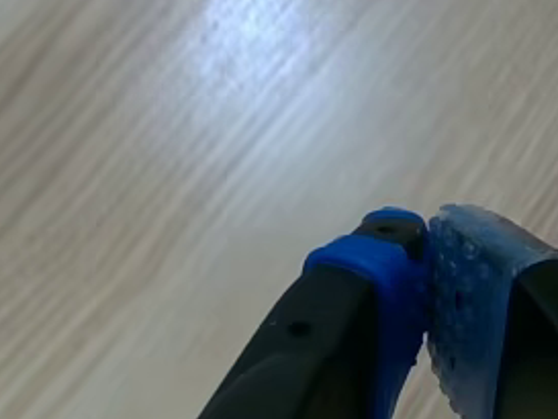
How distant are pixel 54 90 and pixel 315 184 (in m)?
0.077

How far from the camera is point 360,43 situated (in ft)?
0.731

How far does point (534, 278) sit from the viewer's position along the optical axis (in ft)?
0.310

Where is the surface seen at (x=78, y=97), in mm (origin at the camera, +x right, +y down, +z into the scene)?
(-54, -31, 226)

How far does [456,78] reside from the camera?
217mm

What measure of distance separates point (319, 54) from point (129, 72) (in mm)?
53

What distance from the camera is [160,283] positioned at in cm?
20.9

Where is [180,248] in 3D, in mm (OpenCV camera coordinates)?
(-25, 10, 211)

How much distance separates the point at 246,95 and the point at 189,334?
0.066 m

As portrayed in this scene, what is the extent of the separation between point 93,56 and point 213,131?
42 millimetres

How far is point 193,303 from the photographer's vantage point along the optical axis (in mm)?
206

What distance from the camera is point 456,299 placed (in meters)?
0.111

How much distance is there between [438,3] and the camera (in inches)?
8.83

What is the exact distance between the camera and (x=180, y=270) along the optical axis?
209 mm

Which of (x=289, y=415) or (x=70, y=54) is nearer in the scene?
(x=289, y=415)

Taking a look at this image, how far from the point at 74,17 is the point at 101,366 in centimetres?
9.9

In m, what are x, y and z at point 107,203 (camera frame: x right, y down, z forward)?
(-0.044, -0.002, 0.217)

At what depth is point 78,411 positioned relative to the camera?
0.201 meters

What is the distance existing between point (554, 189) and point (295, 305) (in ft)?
0.431
